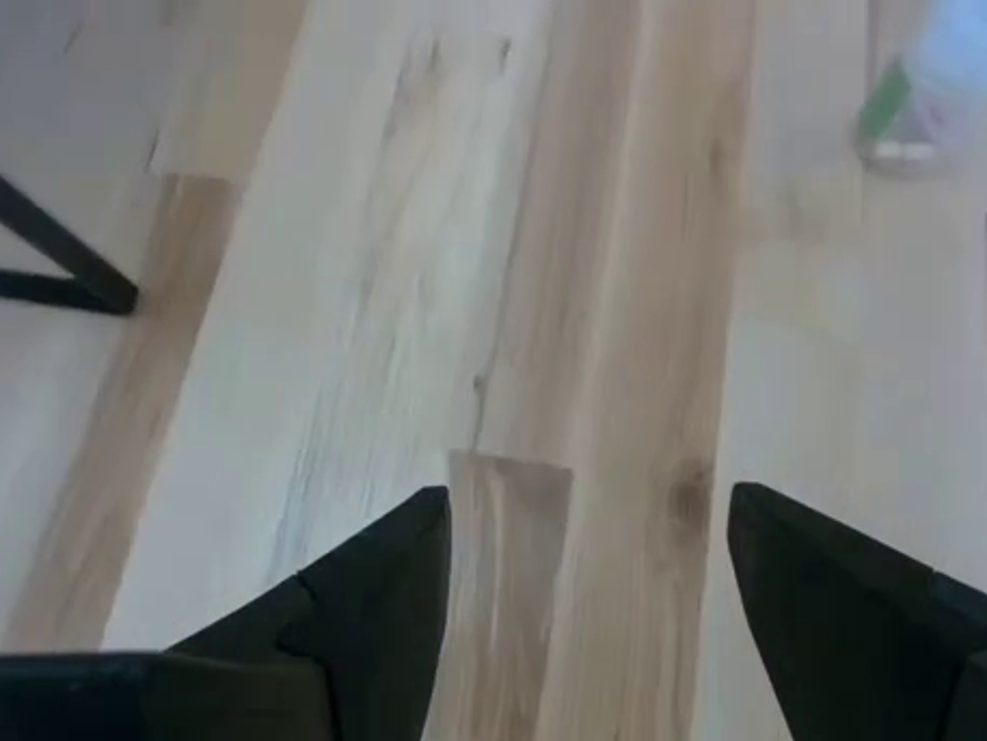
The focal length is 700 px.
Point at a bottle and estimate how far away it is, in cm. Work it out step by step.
Position in the image: (981, 39)
Edges: (912, 48), (986, 101)
Span in the image = sqrt((986 - 912)**2 + (101 - 48)**2) = 91 px
Actual span ~ 2.8 cm
Depth = focal length * actual span / span in the image = 700 * 2.8 / 91 = 21.5 cm
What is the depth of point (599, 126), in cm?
26.1
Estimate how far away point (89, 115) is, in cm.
26.4
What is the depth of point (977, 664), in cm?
5.7
